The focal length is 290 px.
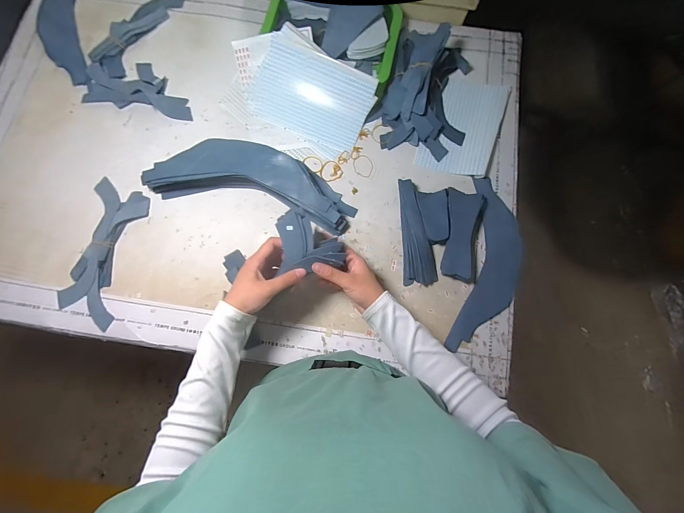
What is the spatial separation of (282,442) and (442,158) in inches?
20.80

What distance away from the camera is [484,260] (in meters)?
0.511

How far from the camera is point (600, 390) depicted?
4.294 ft

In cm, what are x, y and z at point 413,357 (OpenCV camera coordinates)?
(9.4, 13.3, 38.3)

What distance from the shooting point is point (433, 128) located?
1.783 ft

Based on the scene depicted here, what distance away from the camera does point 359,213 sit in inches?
20.78

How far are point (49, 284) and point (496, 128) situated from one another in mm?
830

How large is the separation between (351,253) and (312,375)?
176mm

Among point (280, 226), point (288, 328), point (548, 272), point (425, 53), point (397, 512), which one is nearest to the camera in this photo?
point (397, 512)

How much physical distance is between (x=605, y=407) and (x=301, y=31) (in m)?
1.800

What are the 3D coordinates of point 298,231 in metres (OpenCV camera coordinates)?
(-0.057, -0.032, 0.382)

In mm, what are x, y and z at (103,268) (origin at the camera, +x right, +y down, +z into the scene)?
(-398, 19, 486)

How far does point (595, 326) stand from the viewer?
1366mm

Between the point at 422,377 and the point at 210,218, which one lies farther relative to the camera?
the point at 210,218

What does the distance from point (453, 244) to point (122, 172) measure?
1.975 ft

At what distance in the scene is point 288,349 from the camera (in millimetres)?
473

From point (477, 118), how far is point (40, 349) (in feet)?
7.056

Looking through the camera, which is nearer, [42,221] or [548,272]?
[42,221]

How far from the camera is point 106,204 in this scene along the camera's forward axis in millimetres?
510

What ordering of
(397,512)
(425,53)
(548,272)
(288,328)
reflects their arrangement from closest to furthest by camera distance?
1. (397,512)
2. (288,328)
3. (425,53)
4. (548,272)

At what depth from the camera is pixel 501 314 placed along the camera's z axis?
49.4 cm

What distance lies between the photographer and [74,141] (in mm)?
534

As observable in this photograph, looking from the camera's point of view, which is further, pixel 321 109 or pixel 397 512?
pixel 321 109
